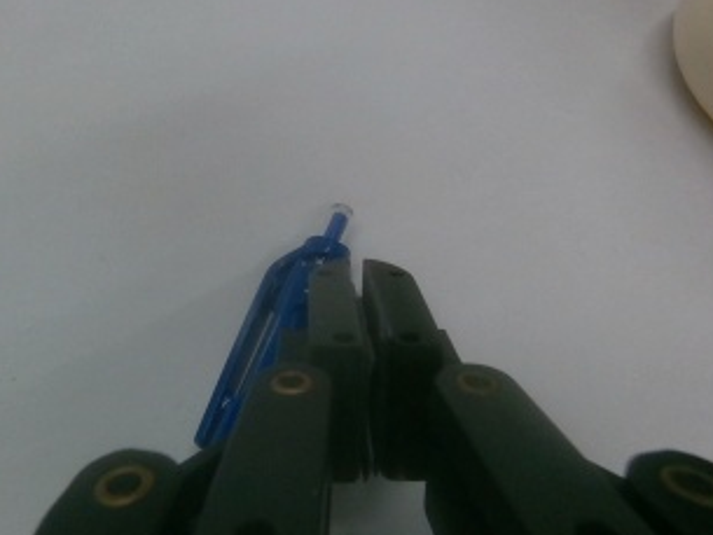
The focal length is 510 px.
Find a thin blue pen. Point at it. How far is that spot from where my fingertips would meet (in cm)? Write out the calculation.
Where the fingertips would meet: at (350, 304), depth ≈ 11.4 cm
Thin blue pen: at (272, 330), depth ≈ 9.8 cm
Forward = object depth - fingertip depth = 9.8 - 11.4 = -1.6 cm
Right of the fingertips ≈ -1.6 cm
Down from the fingertips ≈ 0.4 cm
Straight-line distance = √(forward² + right² + down²) = √((-1.6)² + (-1.6)² + 0.4²) = 2.3 cm
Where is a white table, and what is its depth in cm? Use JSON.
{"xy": [45, 131], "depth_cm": 12.8}
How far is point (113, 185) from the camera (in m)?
0.124
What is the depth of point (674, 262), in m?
0.131
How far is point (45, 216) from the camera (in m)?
0.118
